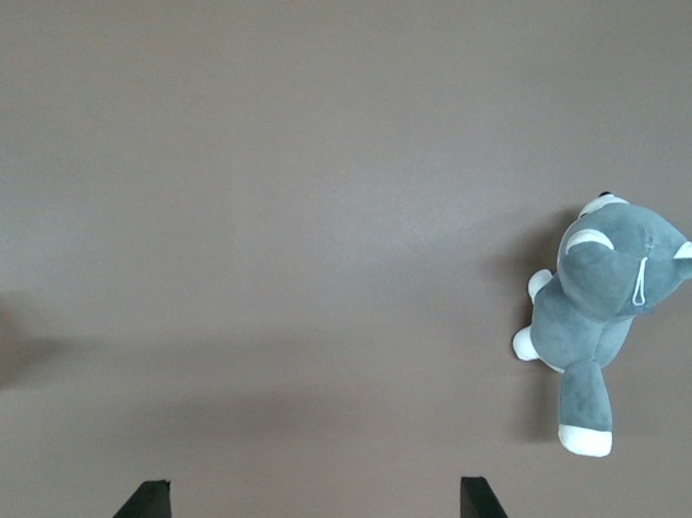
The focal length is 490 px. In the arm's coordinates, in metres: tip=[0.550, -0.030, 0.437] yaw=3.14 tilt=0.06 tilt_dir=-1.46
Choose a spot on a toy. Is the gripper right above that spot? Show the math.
Toy: at (622, 259)
Where the gripper would land: (338, 333)
Error right in the picture ≈ 0.265 m
Error up in the picture ≈ 0.082 m
Picture right, in the arm's axes = (cos(yaw), sin(yaw)) = (cos(3.14), sin(3.14)) = (-1.000, 0.002)
Picture up, in the arm's axes = (-sin(yaw), cos(yaw)) = (-0.002, -1.000)
Move = error right · picture right + error up · picture up = 0.265 · (-1.000, 0.002) + 0.082 · (-0.002, -1.000) = (-0.265, -0.081) m
Goal = tip + move = (0.550, -0.030) + (-0.265, -0.081) = (0.285, -0.111) m
Length of the move = √((-0.265)² + (-0.081)²) = 0.277 m
Lined up (within 0.02 m)? 0.277 ≥ 0.02, so no
